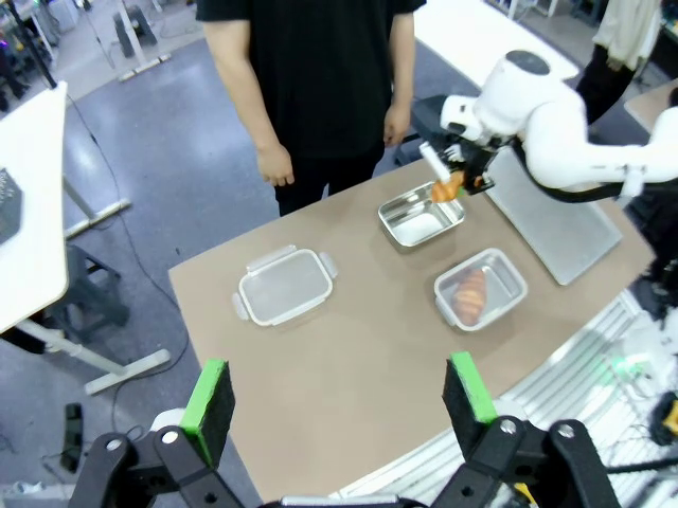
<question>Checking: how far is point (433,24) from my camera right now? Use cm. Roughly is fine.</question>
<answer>137 cm</answer>
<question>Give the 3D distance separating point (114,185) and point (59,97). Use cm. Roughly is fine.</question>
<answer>92 cm</answer>
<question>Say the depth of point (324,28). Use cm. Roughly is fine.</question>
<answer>64 cm</answer>
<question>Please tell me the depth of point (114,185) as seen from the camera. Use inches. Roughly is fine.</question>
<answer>83 in</answer>
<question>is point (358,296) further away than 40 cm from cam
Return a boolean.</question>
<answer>True</answer>
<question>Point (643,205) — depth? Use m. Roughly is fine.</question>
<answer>1.95 m</answer>
